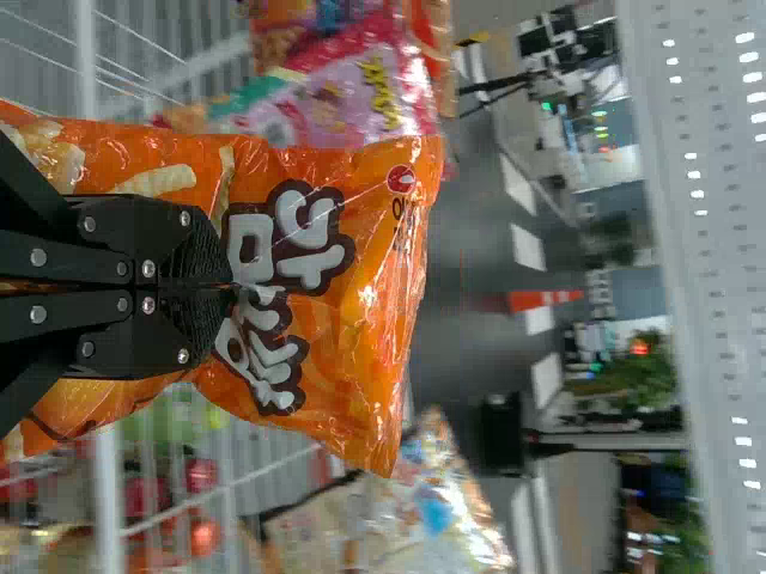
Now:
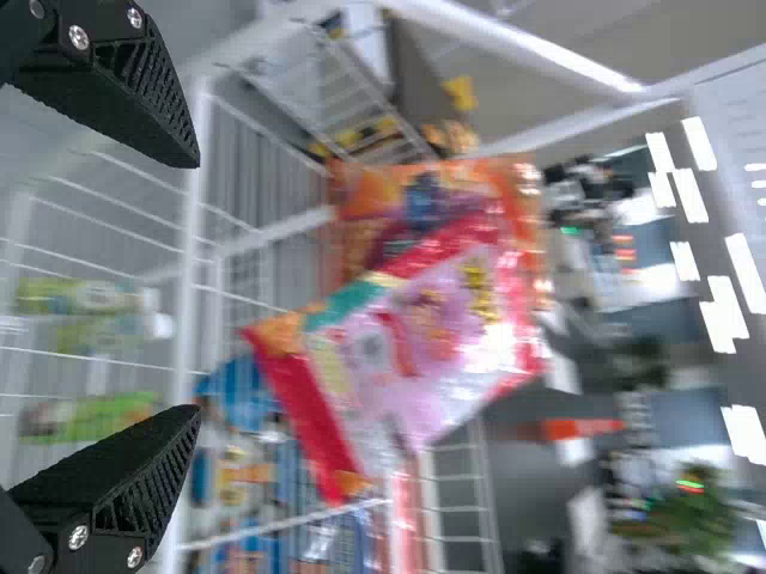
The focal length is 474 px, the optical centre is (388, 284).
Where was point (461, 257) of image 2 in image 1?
[360, 55]
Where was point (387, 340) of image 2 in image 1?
[288, 129]
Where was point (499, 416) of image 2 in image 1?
[469, 288]
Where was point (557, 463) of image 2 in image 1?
[521, 331]
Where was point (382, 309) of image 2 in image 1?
[283, 100]
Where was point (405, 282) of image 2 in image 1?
[306, 77]
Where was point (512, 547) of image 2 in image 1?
[476, 402]
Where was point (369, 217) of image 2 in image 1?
[283, 27]
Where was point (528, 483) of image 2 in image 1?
[492, 349]
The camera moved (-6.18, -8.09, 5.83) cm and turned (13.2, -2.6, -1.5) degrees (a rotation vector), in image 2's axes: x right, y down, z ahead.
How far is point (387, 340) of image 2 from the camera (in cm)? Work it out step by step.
In image 1: (288, 129)
Lens distortion: small
Corrected for the turn = (288, 129) rotated by (-13.2, 2.6, 1.5) degrees = (317, 242)
Shift in y = 242 − 340 = -98 px
Pixels from centre = 242 − 284 = -42 px
Depth = (focal length × move down − pixels from centre × move ahead) ÷ shift = (474 × (-8.09) − (-42) × 5.83) ÷ (-98) = (-3834.66 − (-244.86)) ÷ (-98) = -3589.8 ÷ (-98) = 36.6 cm
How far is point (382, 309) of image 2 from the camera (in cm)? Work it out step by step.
In image 1: (283, 100)
Lens distortion: small
Corrected for the turn = (283, 100) rotated by (-13.2, 2.6, 1.5) degrees = (314, 216)
Shift in y = 216 − 309 = -93 px
Pixels from centre = 216 − 284 = -68 px
Depth = (focal length × move down − pixels from centre × move ahead) ÷ shift = (474 × (-8.09) − (-68) × 5.83) ÷ (-93) = (-3834.66 − (-396.44)) ÷ (-93) = -3438.22 ÷ (-93) = 37.0 cm
